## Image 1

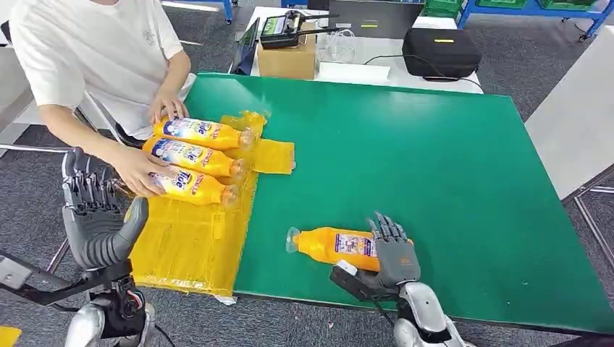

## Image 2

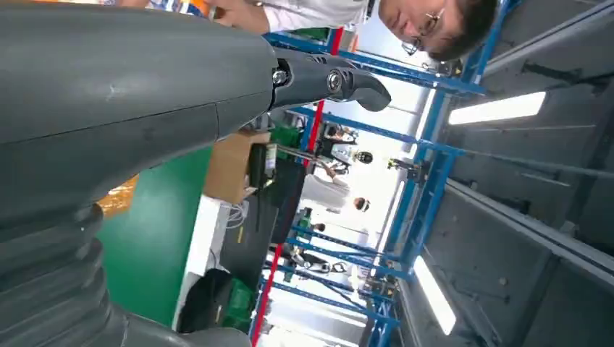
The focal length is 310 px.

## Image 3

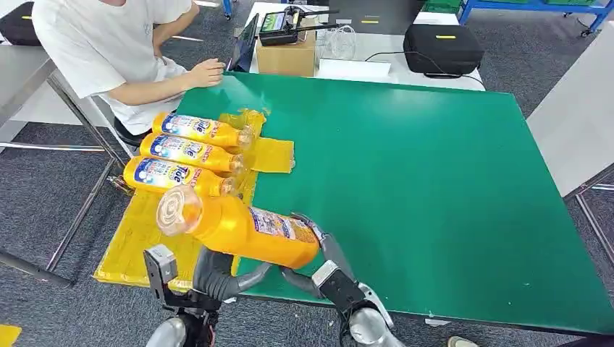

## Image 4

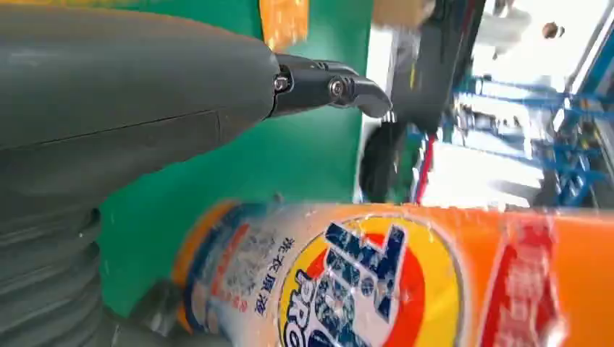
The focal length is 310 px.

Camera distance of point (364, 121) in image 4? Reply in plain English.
It's roughly 90.9 centimeters from the lens.

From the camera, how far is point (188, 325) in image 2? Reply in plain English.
Approximately 97.3 centimeters.

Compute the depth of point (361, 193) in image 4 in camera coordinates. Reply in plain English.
Estimated at 108.7 centimeters.

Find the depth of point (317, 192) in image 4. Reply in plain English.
I'd say 74.3 centimeters.

